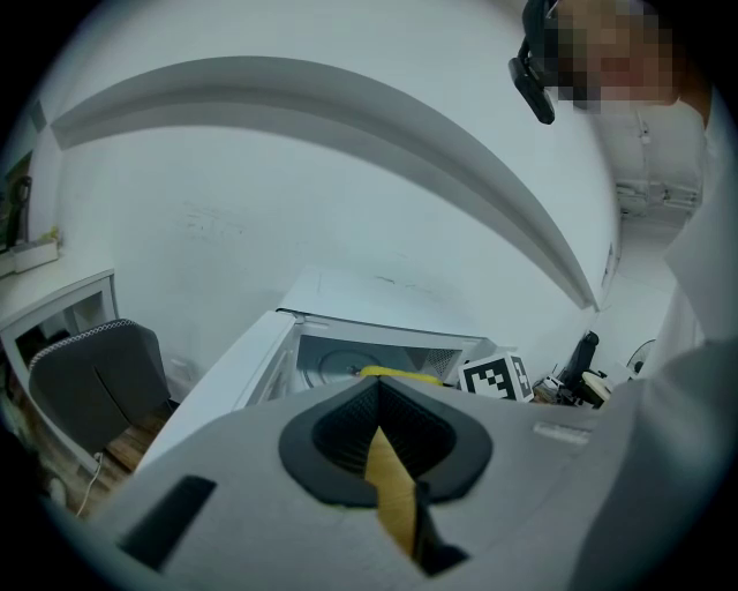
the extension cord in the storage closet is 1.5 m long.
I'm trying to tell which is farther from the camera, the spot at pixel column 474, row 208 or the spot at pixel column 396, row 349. the spot at pixel column 474, row 208
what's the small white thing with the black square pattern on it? it's a cube with a printed marker on its sides.
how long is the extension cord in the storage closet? 1.5 m
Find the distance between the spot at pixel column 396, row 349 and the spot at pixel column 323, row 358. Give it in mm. 223 millimetres
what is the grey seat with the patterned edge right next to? a white desk or cabinet
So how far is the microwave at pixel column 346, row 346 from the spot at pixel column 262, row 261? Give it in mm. 368 millimetres
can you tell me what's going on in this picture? a wide fisheye view from a gripper facing an open white microwave against a white wall, with a grey chair on the left and a person with a blurred face at the top right.
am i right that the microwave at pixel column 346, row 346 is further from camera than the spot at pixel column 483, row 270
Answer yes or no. no
